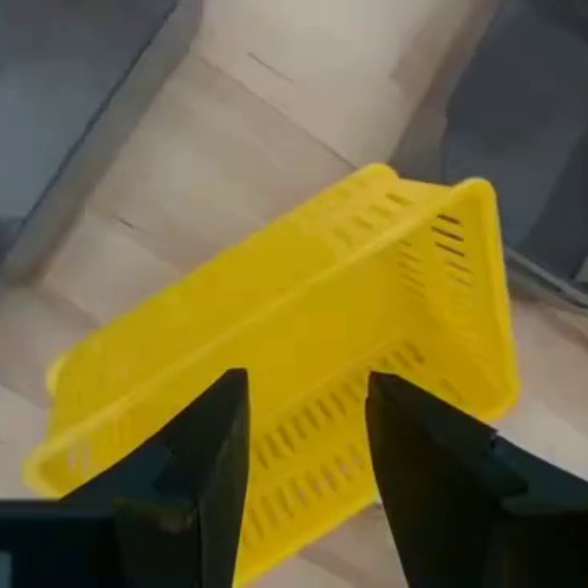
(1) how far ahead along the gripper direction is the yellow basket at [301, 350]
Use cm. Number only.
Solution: 13.9
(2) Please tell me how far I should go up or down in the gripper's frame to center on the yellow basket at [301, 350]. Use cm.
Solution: down by 6.1
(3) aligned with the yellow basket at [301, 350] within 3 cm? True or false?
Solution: False
